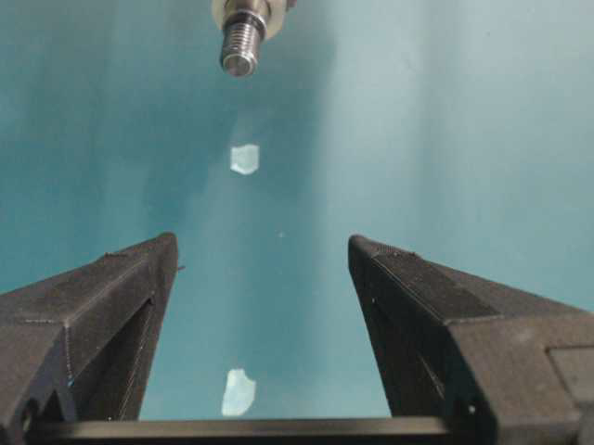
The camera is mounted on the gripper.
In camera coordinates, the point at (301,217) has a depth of 9.0 inches.
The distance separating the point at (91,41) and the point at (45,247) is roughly 3.6 inches.
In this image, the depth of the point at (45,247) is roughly 8.5 inches.
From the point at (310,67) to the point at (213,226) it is 3.2 inches.
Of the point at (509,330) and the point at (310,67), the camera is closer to the point at (509,330).
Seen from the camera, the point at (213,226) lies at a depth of 8.8 inches.
